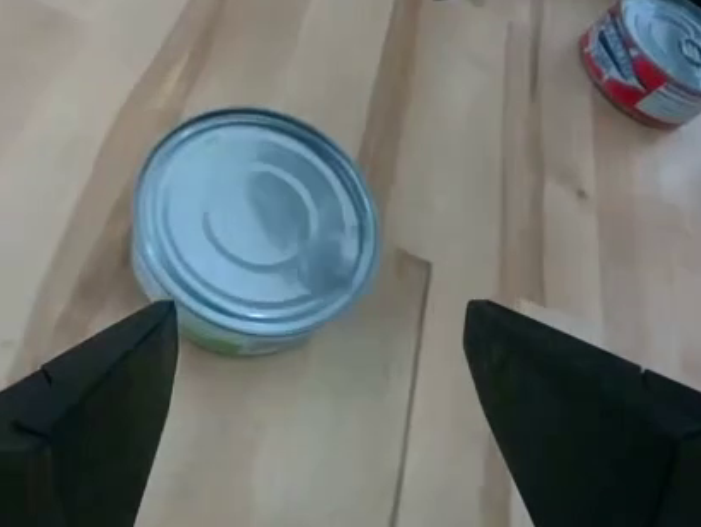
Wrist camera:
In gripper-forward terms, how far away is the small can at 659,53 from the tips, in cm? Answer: 22.6
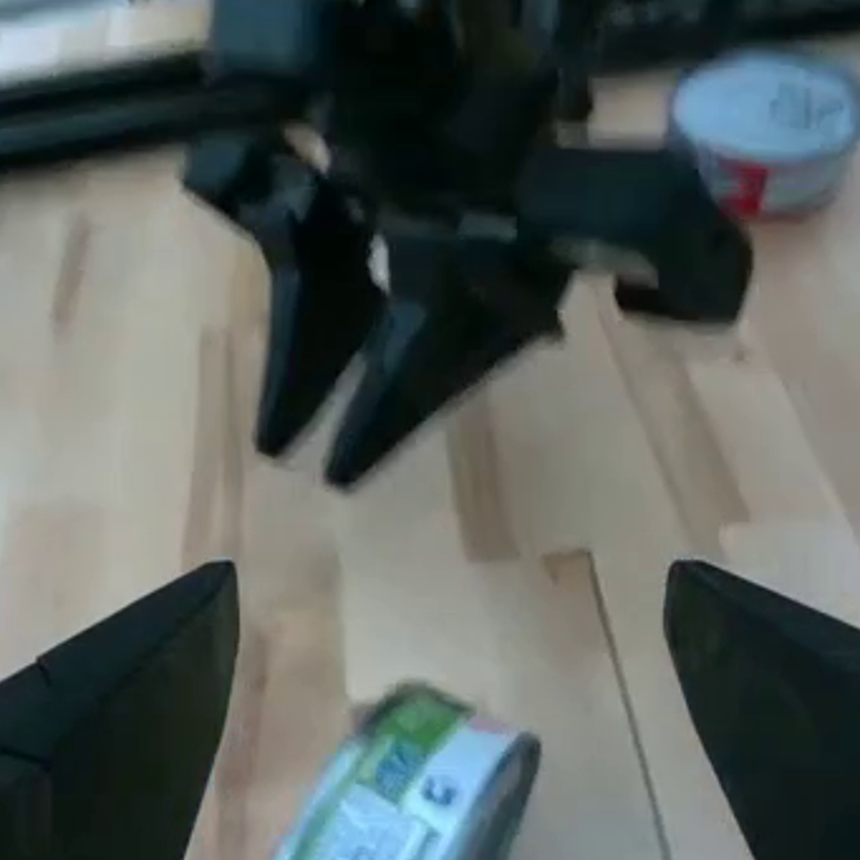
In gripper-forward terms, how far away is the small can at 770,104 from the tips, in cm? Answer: 29.6
